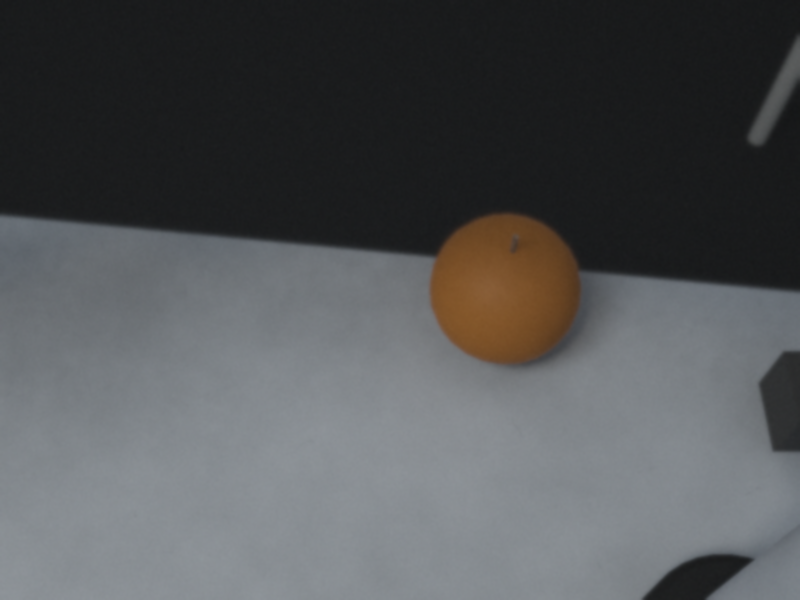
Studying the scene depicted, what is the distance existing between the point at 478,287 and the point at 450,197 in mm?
1096

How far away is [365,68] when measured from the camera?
62.95 inches

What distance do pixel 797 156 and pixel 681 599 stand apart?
1338 millimetres

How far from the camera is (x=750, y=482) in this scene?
396 millimetres

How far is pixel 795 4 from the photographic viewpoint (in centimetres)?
169.4

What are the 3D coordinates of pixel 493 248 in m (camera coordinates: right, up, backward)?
(0.038, 0.021, -0.383)

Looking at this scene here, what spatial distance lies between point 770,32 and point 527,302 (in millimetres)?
1490

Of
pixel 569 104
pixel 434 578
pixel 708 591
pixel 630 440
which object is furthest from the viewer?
pixel 569 104

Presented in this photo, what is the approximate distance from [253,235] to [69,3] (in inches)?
24.16

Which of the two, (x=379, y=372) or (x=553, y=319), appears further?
(x=379, y=372)

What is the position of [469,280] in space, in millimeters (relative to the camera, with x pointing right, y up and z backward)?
(28, 8, -381)

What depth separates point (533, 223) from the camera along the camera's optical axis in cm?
39.6

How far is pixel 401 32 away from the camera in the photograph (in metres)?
1.644

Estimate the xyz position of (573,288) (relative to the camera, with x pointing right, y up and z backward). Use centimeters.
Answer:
(7.2, 0.5, -38.9)

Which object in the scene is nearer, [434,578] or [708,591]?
[708,591]

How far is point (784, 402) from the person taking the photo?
0.391 meters

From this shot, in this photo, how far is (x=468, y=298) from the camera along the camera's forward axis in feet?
1.250

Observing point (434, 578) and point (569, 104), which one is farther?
point (569, 104)

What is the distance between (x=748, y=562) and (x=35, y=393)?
0.300 m

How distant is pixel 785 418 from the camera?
0.390 meters

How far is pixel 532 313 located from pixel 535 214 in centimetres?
109.0

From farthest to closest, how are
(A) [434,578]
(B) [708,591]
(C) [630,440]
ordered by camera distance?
(C) [630,440] → (A) [434,578] → (B) [708,591]

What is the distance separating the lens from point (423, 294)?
441 millimetres
